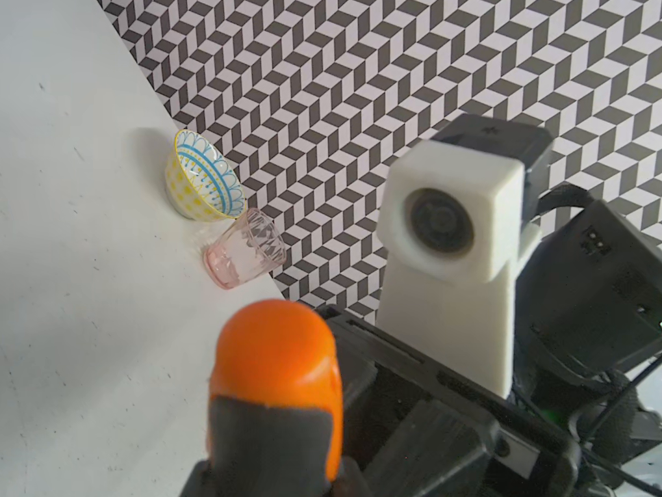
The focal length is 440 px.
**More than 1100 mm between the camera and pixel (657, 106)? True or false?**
False

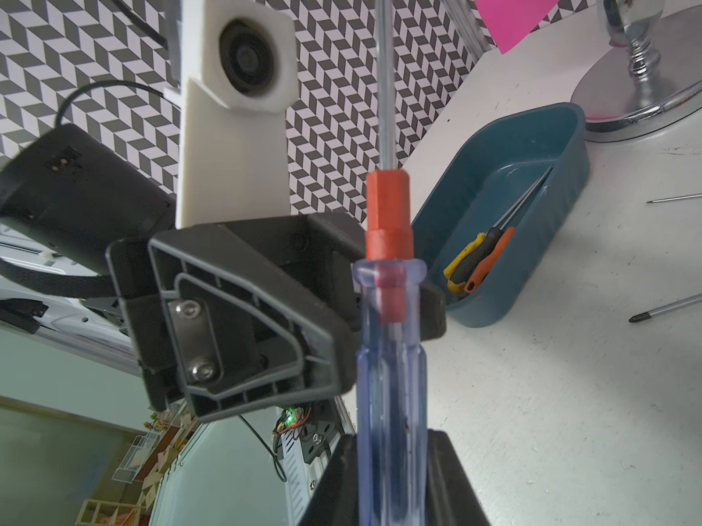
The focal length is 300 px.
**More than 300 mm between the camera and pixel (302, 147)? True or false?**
True

